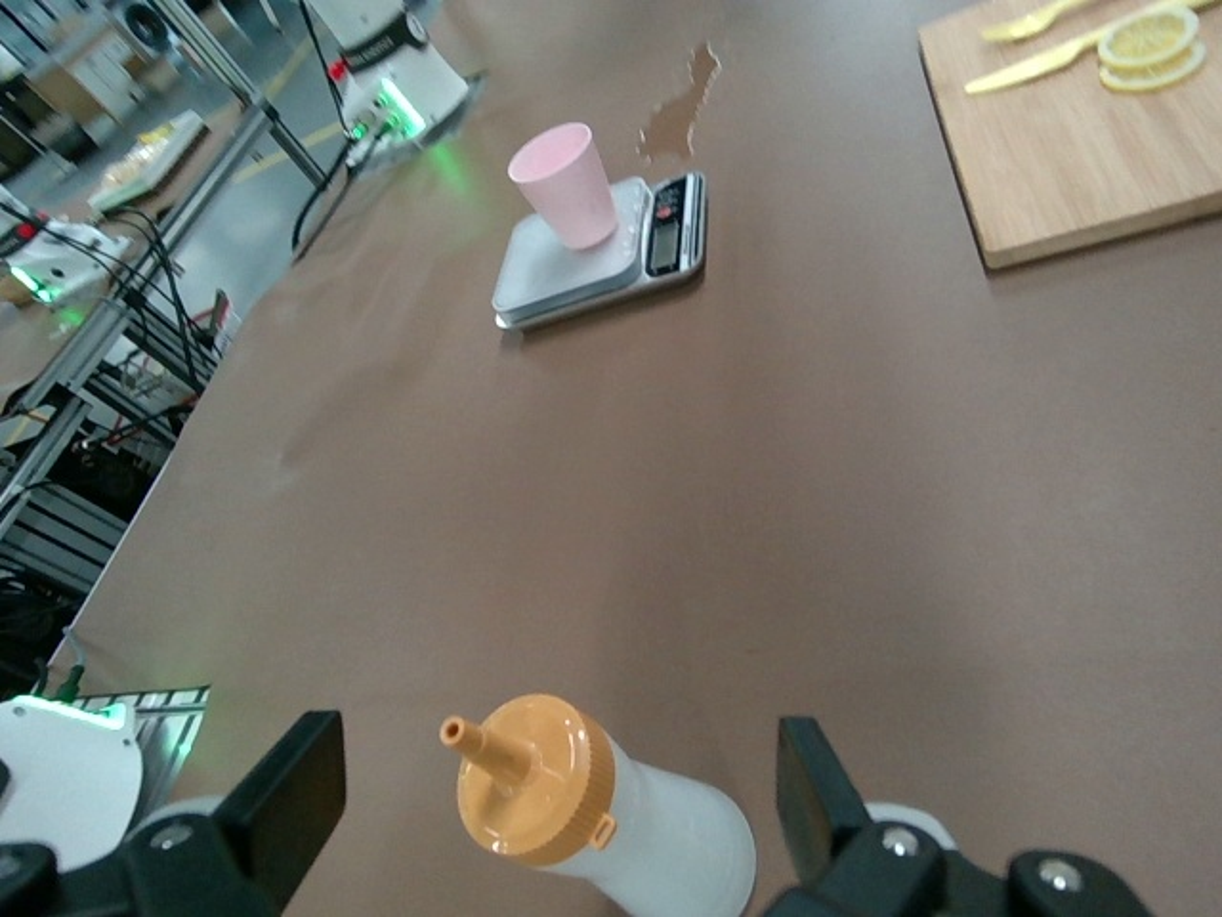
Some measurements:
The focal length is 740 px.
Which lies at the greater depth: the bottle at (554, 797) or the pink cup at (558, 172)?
Looks like the pink cup.
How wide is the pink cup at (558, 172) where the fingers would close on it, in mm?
It measures about 66 mm.
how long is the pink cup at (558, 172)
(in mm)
It comes to about 102 mm.
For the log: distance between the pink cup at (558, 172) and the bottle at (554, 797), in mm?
495 mm
